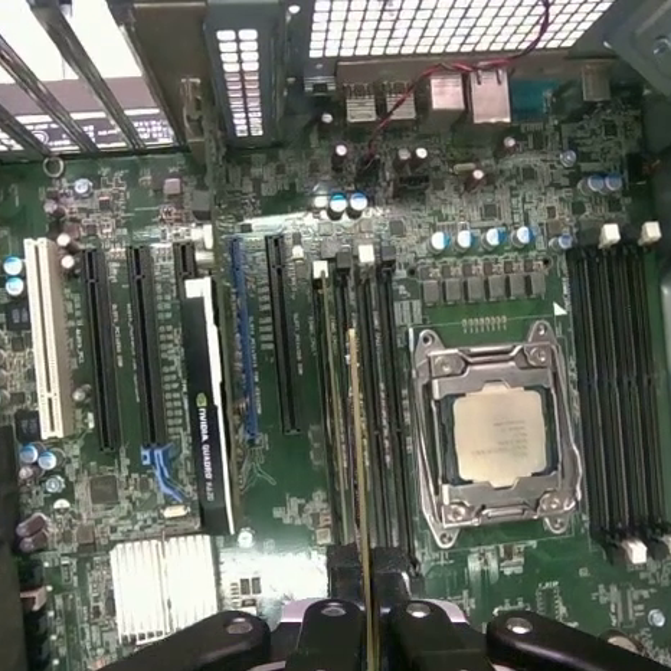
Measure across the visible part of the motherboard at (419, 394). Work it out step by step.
True size ≈ 30.5 cm
Edge pixels: (16, 433), (664, 371)
Apparent size = √((664 − 16)² + (433 − 371)²) = 651 px
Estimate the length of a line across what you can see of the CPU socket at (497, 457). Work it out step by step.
True size ≈ 8.3 cm
Edge pixels: (487, 345), (504, 520)
Apparent size = √((504 − 487)² + (520 − 345)²) = 176 px
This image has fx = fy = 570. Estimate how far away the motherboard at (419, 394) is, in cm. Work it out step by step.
Distance from the camera = focal length × true size ÷ apparent size = 570 × 30.5 ÷ 651 = 26.7 cm
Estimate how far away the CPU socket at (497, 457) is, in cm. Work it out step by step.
Distance from the camera = focal length × true size ÷ apparent size = 570 × 8.3 ÷ 176 = 26.9 cm
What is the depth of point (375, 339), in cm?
26.6
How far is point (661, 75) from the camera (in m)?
0.22
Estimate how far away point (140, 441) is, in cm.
25.7
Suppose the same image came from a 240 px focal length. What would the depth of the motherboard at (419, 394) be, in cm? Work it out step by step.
Distance from the camera = focal length × true size ÷ apparent size = 240 × 30.5 ÷ 651 = 11.2 cm
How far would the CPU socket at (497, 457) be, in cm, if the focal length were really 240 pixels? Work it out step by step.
Distance from the camera = focal length × true size ÷ apparent size = 240 × 8.3 ÷ 176 = 11.3 cm
